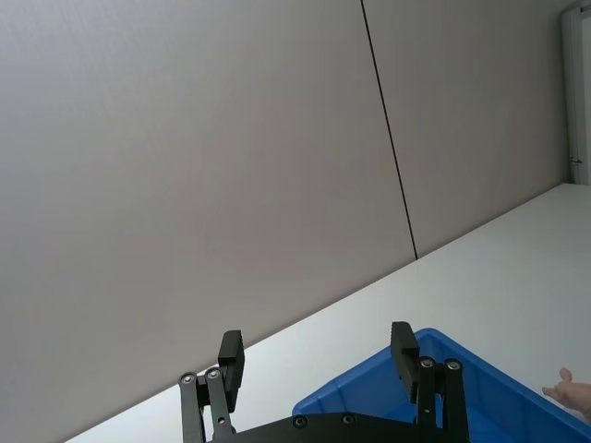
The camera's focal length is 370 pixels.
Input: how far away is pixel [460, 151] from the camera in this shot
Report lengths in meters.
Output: 0.675
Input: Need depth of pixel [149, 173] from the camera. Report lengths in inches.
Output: 18.9
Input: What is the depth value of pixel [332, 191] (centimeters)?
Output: 58.8
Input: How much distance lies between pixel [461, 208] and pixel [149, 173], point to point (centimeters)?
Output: 56.1
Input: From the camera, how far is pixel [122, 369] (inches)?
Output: 19.9
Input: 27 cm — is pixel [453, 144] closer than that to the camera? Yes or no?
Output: No.
